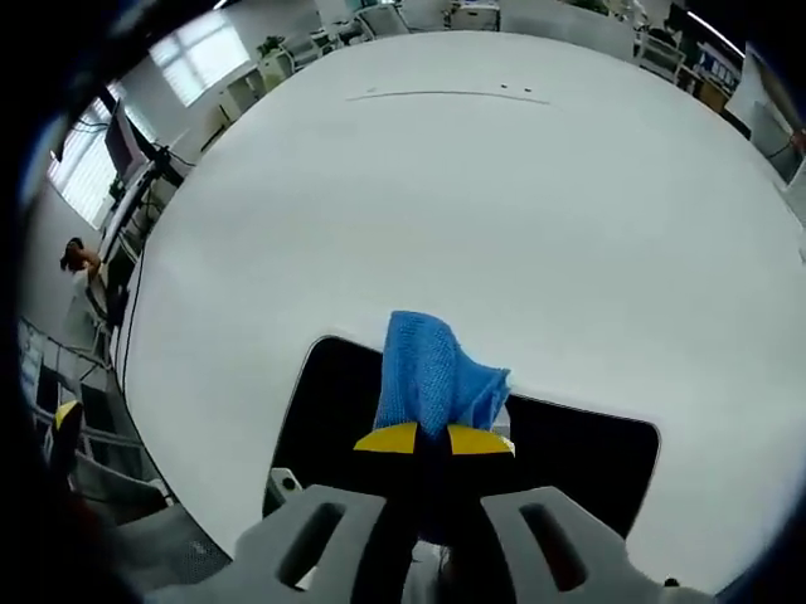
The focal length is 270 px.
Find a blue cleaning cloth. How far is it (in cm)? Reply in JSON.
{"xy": [435, 386], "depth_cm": 10.9}
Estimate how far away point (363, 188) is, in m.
0.218
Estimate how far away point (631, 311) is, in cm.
13.7
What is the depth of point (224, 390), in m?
0.168
